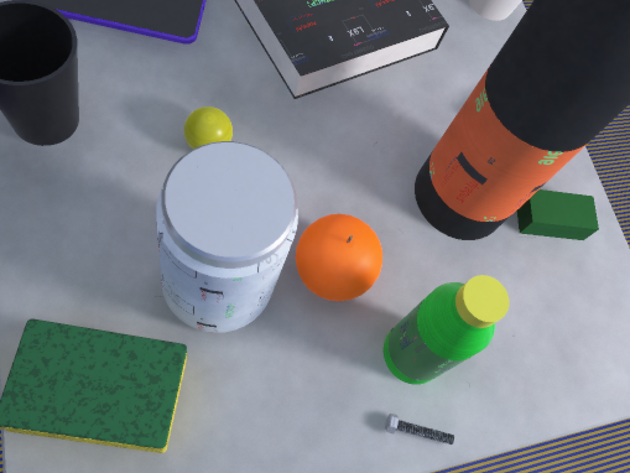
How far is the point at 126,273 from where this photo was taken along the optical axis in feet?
1.671

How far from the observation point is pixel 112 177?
53.8cm

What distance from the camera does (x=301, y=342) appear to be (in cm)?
51.3

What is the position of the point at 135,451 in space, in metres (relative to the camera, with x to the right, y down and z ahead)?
(-0.123, 0.147, 0.462)

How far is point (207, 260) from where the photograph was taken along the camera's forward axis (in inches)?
14.78

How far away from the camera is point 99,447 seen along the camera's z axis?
459 millimetres

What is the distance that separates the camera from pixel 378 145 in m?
0.598

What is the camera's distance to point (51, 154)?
21.11 inches

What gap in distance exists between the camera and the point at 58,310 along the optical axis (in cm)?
48.9

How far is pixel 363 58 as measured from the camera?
602 mm

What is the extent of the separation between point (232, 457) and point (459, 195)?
261mm

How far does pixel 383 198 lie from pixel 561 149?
0.180m

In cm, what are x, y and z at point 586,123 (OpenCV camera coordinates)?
(17.0, -7.1, 40.4)

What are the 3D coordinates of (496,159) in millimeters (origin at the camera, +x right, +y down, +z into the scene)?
(129, -55, 462)
